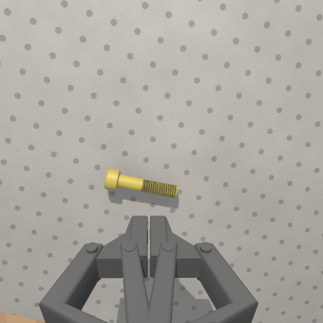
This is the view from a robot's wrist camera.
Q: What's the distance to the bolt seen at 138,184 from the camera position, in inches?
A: Maybe 5.6 inches.
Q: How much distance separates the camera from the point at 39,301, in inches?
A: 6.5 inches.
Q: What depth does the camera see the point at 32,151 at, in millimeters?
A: I'd estimate 141 millimeters.
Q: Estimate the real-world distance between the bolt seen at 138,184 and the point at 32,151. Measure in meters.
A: Just about 0.064 meters.
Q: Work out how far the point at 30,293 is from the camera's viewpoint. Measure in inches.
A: Roughly 6.4 inches.
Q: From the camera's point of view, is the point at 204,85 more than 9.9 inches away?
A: no
